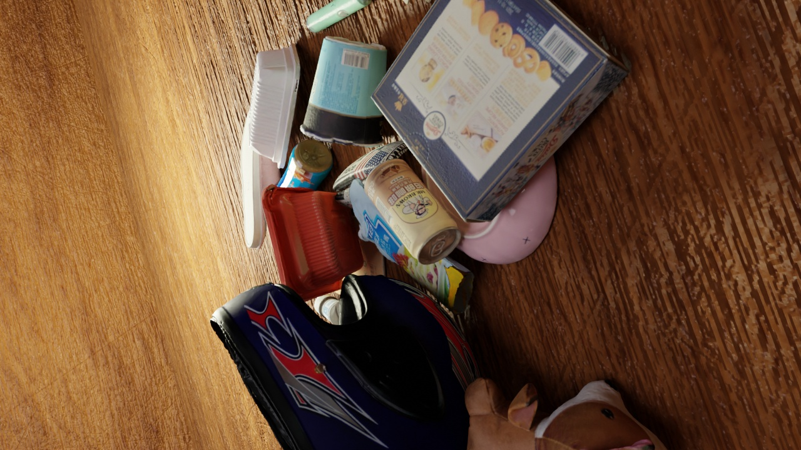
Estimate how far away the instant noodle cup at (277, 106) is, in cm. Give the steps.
Edges: (292, 44), (275, 163)
True size ≈ 18.9 cm
Size in the image = √((292 - 275)² + (163 - 44)²) = 120 px
Focal length ≈ 570 px
Distance = focal length · true size / size in the image = 570 · 18.9 / 120 = 89.8 cm
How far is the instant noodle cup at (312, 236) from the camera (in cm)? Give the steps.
Edges: (306, 188), (306, 301)
True size ≈ 16.0 cm
Size in the image = 301 - 188 = 113 px
Distance = focal length · true size / size in the image = 570 · 16.0 / 113 = 80.7 cm
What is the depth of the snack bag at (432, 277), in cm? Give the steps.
Edges: (344, 192), (471, 296)
True size ≈ 20.1 cm
Size in the image = √((471 - 344)² + (296 - 192)²) = 164 px
Distance = focal length · true size / size in the image = 570 · 20.1 / 164 = 69.9 cm
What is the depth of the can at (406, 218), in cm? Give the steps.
Edges: (376, 166), (446, 256)
True size ≈ 12.4 cm
Size in the image = √((446 - 376)² + (256 - 166)²) = 114 px
Distance = focal length · true size / size in the image = 570 · 12.4 / 114 = 62.0 cm
